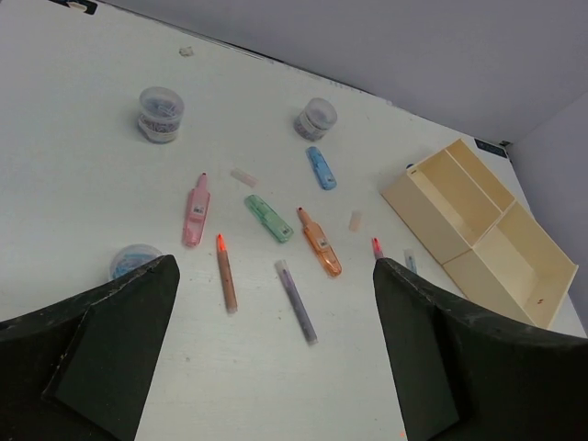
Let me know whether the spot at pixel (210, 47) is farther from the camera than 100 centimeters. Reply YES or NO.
NO.

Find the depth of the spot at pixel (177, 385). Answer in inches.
~15.1 inches.

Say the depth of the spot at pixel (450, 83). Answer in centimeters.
~82.2 centimeters.

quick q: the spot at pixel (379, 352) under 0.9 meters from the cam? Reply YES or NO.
YES.

